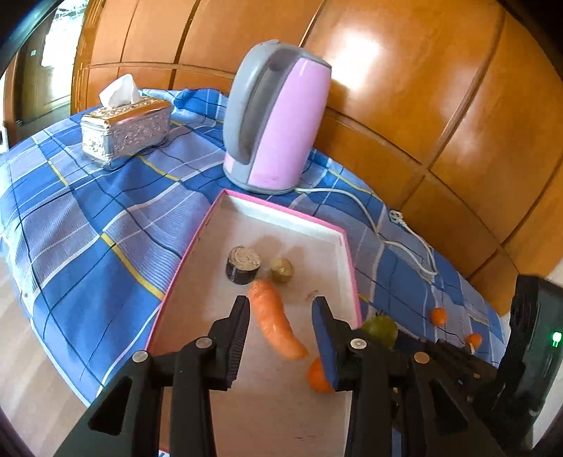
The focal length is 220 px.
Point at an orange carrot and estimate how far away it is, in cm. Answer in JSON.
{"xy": [266, 305], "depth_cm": 18.8}
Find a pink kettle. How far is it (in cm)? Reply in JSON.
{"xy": [276, 103], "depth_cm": 24.5}
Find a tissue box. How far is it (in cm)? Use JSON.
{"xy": [112, 132], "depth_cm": 23.3}
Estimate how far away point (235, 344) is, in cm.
8.0
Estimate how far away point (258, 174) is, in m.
0.323
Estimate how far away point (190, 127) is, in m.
0.440
